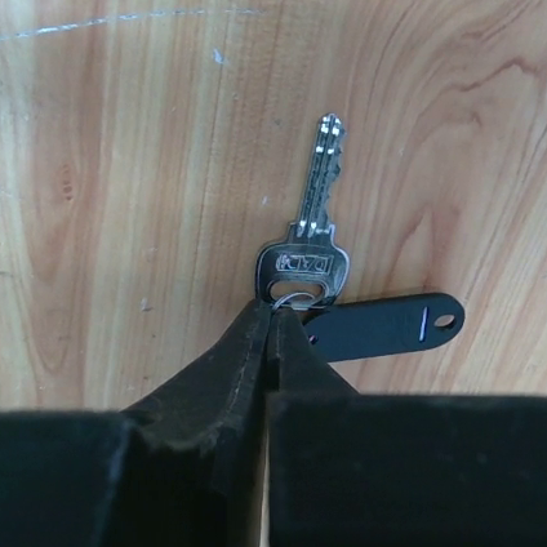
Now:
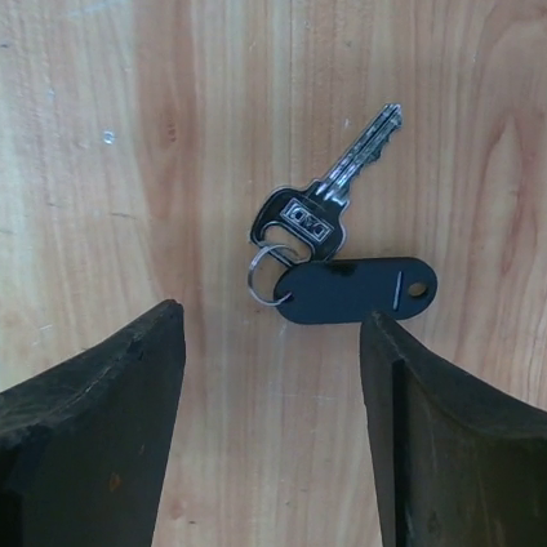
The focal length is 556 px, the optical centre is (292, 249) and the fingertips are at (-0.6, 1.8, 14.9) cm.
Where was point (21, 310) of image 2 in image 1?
out of view
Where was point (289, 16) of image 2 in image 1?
[217, 84]
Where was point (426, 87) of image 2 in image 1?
[351, 173]
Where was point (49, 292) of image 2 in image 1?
out of view
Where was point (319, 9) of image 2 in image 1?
[250, 82]
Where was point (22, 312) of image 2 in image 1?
out of view
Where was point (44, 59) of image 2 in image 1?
out of view
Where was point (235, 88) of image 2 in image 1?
[147, 151]
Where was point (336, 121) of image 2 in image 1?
[253, 198]
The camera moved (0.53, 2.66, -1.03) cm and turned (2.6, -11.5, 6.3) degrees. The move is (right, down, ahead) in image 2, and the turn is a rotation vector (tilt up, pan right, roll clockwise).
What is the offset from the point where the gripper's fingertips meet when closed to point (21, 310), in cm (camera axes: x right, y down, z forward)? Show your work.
Same point in image 1: out of view, so can't triangulate
Depth by eye ≈ 15.7 cm
Right of the camera = (x - centre x) * depth / focal length = (21 - 292) * 15.7 / 556 = -7.7 cm
Down from the camera = (y - centre y) * depth / focal length = (310 - 249) * 15.7 / 556 = 1.7 cm
Offset = (right, down, depth) - fingertips = (-7.7, 1.7, 15.7) - (-0.6, 1.8, 14.9) = (-7.1, -0.1, 0.8) cm
Is that point where the fingertips would close? no
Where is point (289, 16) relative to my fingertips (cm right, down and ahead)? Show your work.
Same point in image 1: (217, 84)
Lens distortion: small
With the camera's turn undone = (217, 84) rotated by (-2.6, 11.5, -6.3) degrees = (313, 116)
Disparity in y = 116 - 16 = 100 px
Pixels from centre = 116 - 249 = -133 px
Depth = (focal length * move down - pixels from centre * move ahead) / disparity = (556 * 2.66 - (-133) * (-1.03)) / 100 = (1478.96 - 136.99) / 100 = 1341.97 / 100 = 13.4 cm
Right of the camera = (x - centre x) * depth / focal length = (289 - 292) * 13.4 / 556 = -0.1 cm
Down from the camera = (y - centre y) * depth / focal length = (16 - 249) * 13.4 / 556 = -5.6 cm
Offset = (right, down, depth) - fingertips = (-0.1, -5.6, 13.4) - (-0.6, 1.8, 14.9) = (0.5, -7.4, -1.5) cm
Is that point where the fingertips would close? no
